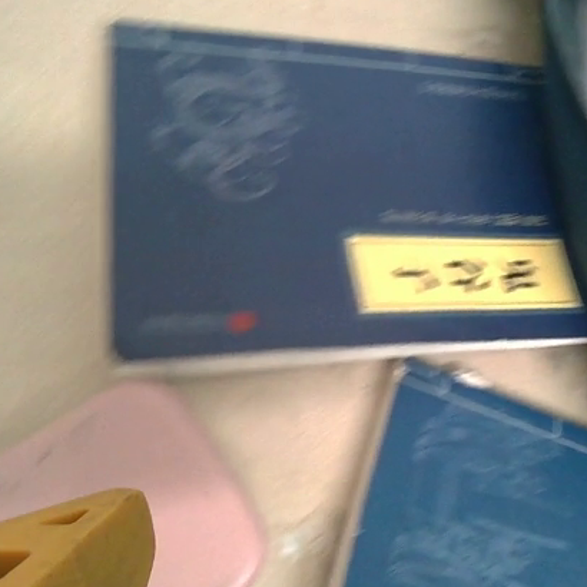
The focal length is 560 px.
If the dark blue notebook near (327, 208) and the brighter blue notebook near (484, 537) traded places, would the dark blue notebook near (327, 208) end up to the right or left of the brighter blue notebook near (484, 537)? right
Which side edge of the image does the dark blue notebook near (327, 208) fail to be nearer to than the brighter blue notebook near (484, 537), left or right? right
